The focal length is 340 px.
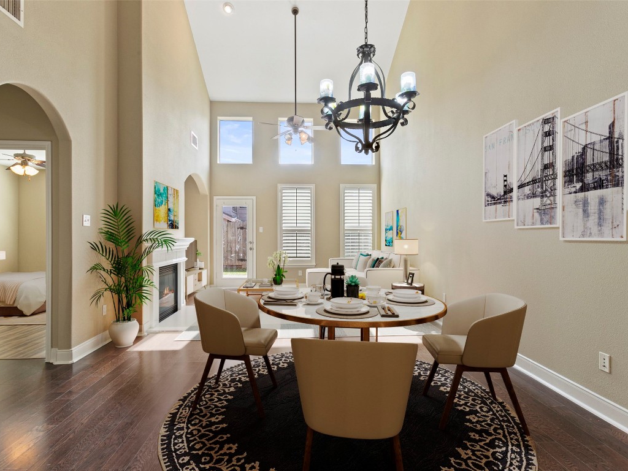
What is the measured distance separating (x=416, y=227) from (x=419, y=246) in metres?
0.36

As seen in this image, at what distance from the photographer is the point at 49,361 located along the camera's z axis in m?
3.31

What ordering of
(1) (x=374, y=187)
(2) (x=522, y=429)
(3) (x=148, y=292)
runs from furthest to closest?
(1) (x=374, y=187), (3) (x=148, y=292), (2) (x=522, y=429)

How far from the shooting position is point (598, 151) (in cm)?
233

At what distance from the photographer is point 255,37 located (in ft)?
22.2

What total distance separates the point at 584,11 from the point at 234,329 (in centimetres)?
328

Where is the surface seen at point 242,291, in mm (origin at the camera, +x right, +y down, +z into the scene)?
(-1102, 868, 5291)

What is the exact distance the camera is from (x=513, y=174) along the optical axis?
10.7ft

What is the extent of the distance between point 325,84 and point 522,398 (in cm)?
285

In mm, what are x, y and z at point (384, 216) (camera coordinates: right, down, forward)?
(1648, -451, 8020)

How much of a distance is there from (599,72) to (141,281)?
177 inches

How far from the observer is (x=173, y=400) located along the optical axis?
2.53 meters

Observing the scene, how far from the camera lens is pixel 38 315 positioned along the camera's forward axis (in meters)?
5.06

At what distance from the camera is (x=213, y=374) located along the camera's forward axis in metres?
3.00

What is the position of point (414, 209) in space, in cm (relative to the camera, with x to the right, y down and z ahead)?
(175, -45, 592)

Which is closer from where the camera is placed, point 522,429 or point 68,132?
point 522,429

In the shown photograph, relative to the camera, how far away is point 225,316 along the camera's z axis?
224cm

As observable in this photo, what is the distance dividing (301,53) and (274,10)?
1021 millimetres

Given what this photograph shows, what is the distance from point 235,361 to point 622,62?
376 centimetres

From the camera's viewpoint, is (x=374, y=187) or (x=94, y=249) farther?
(x=374, y=187)

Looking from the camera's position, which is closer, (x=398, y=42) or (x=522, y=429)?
(x=522, y=429)

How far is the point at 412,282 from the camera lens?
5.12m

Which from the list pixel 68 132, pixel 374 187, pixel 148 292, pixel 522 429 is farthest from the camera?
pixel 374 187
